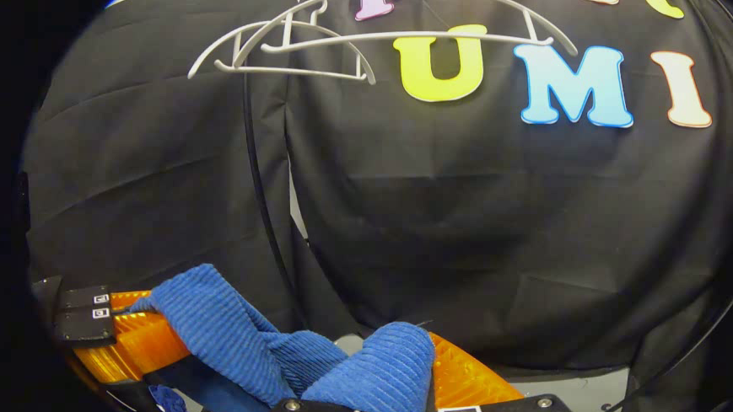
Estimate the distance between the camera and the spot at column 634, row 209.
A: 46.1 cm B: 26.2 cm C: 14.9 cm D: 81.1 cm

A

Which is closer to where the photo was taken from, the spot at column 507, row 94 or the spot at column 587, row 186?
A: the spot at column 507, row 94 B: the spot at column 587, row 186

B

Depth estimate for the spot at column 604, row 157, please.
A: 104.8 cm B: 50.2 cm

B

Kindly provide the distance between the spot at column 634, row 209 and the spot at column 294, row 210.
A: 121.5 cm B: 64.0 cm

A

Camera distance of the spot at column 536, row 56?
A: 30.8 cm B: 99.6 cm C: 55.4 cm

C

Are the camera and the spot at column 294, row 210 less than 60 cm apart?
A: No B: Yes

A

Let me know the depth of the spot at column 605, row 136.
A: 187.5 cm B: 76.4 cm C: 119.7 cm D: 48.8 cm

D

